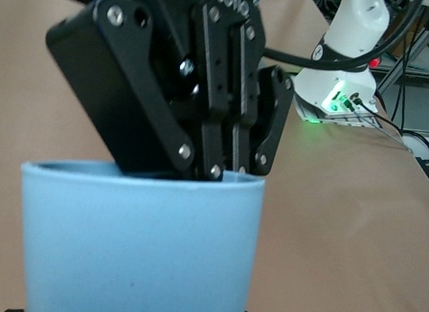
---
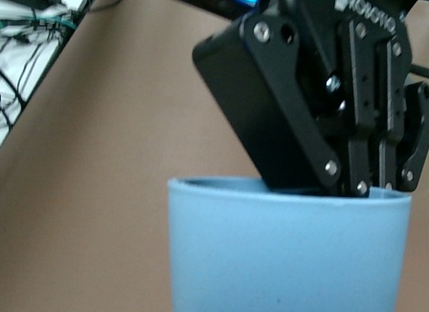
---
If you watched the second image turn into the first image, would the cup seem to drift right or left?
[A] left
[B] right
A
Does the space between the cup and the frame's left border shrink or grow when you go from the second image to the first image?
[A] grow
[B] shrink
B
